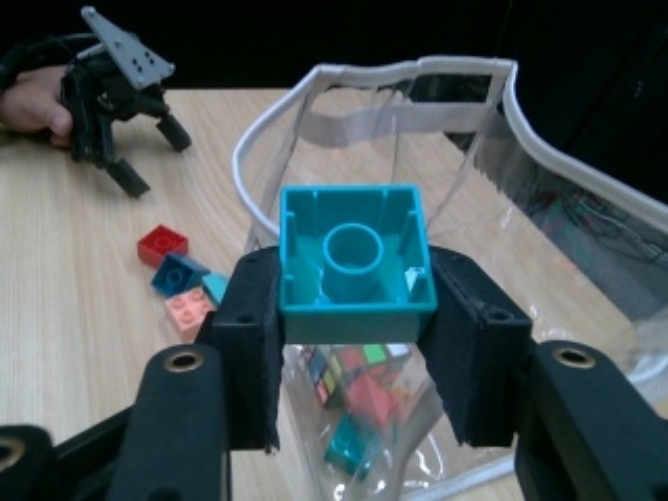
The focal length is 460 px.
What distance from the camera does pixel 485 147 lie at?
39.6 centimetres

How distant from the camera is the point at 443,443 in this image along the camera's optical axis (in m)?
0.34

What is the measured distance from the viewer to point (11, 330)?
323mm

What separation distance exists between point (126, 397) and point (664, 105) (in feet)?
6.34

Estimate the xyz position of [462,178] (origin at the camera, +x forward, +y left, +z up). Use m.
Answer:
(0.439, -0.122, 0.069)

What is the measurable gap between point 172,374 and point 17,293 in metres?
0.36

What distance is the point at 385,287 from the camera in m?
0.10

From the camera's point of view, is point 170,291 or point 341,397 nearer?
point 341,397

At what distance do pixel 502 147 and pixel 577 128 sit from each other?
4.485ft

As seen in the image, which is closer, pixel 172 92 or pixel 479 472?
pixel 479 472

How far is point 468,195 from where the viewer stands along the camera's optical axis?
1.556ft

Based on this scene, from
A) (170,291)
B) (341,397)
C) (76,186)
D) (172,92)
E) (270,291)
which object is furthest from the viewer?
(172,92)

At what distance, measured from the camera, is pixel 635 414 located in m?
0.06

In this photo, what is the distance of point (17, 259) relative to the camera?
367 millimetres

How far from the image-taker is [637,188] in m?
2.03

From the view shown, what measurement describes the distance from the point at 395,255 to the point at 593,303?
461 millimetres

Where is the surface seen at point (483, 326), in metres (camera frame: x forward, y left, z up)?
(0.071, -0.023, -0.012)

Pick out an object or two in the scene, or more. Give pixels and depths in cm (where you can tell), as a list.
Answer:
- bag (606, 199): 25.7 cm
- teal brick (353, 264)
